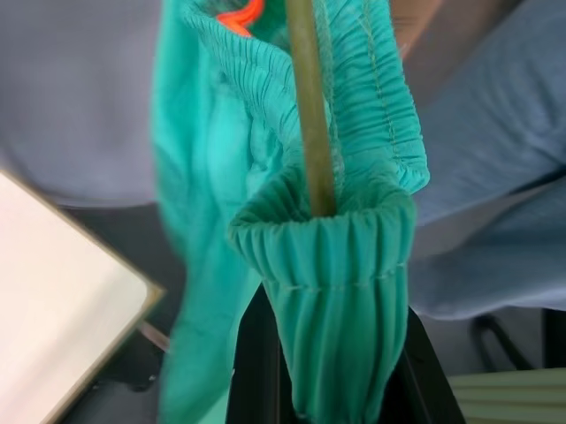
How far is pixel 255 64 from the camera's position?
107mm

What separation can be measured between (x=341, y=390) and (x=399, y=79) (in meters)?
0.089

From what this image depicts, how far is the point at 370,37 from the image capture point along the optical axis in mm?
107

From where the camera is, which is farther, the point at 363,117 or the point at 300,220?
the point at 363,117

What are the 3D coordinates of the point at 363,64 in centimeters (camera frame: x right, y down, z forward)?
(2.6, -4.5, 10.6)

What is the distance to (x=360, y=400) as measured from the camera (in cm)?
6.1

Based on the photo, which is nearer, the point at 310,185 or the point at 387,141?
the point at 310,185

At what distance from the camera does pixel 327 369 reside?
2.36 inches

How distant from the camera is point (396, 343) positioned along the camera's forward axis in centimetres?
6.2

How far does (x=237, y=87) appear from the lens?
0.392ft

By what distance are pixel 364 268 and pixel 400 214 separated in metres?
0.011

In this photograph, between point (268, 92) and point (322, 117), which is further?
point (268, 92)

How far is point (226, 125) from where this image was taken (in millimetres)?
149

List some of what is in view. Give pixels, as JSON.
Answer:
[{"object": "olive wire hanger", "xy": [309, 106]}]

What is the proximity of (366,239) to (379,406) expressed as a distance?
31 millimetres

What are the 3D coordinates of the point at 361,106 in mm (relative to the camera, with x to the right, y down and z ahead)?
(24, -31, 102)

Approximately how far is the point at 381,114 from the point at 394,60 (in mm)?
20

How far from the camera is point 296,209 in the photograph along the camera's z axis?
0.070 metres
